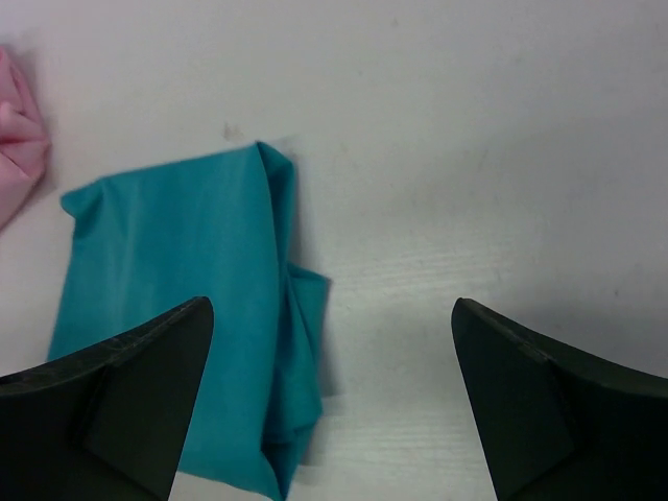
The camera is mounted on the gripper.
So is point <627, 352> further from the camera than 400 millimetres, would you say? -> No.
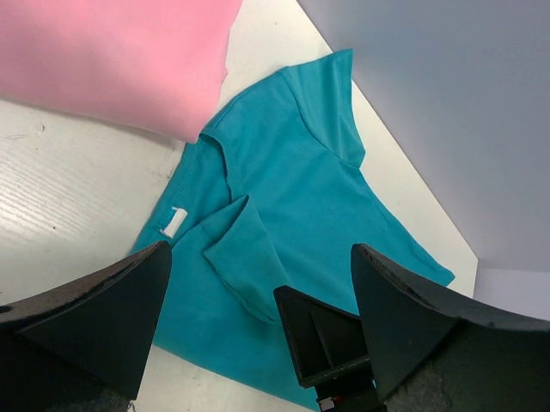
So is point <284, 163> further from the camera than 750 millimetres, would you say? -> No.
